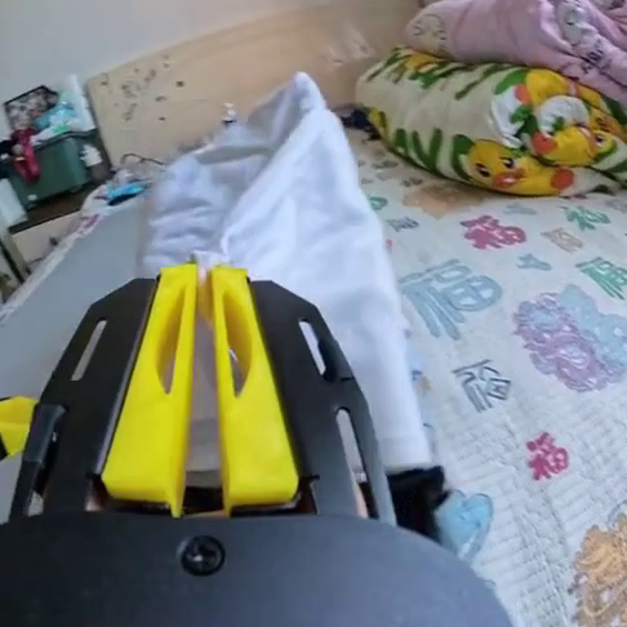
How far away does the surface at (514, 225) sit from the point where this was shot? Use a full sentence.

The photo places the surface at (514, 225) at a depth of 1.42 metres.

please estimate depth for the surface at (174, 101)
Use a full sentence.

The z-distance from the camera to the surface at (174, 101) is 3.48 metres.

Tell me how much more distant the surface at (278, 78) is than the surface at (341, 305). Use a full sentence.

The additional distance from the camera to the surface at (278, 78), beyond the surface at (341, 305), is 2.92 metres.

